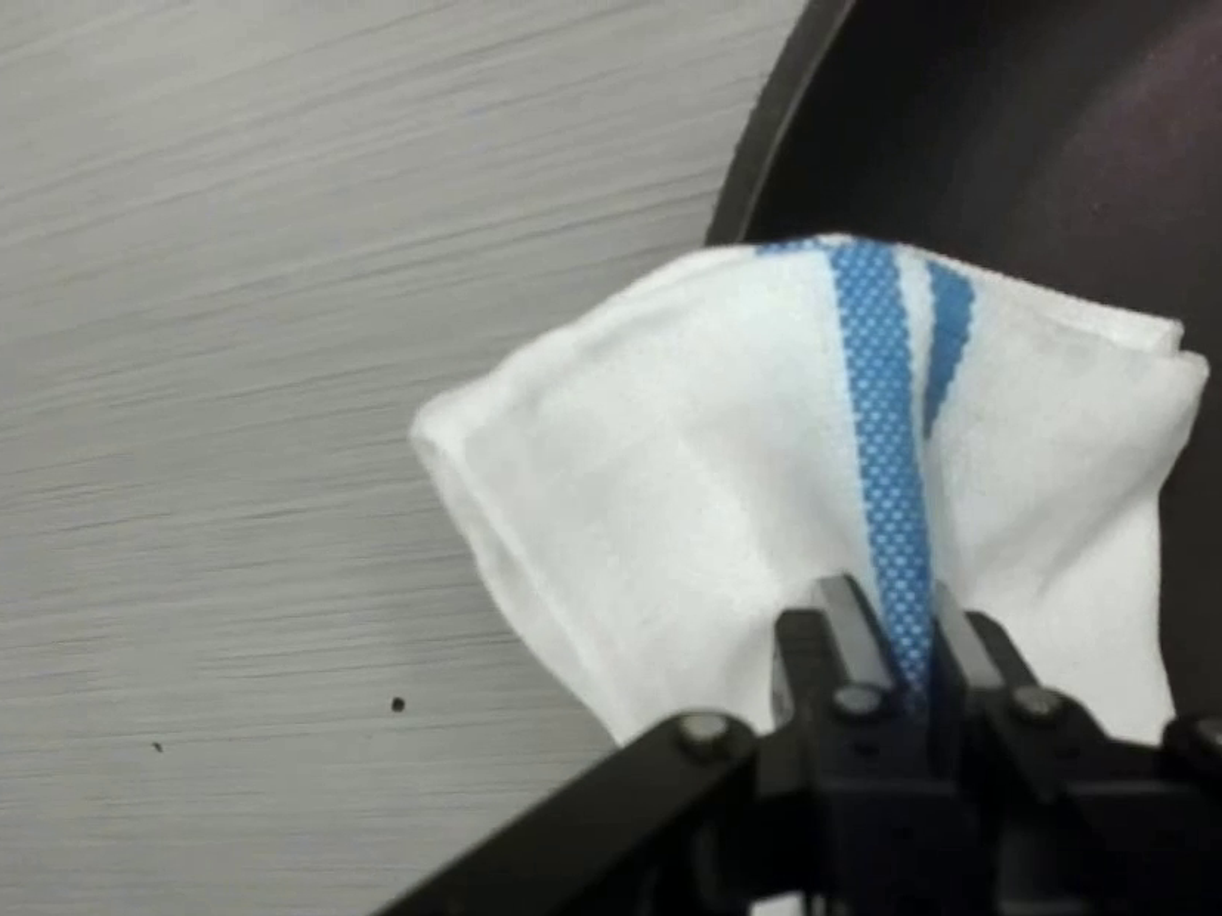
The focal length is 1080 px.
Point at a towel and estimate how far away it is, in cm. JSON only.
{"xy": [832, 404], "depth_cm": 15.5}
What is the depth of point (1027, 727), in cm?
12.5
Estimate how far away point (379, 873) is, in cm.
31.7
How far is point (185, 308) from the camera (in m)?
0.287
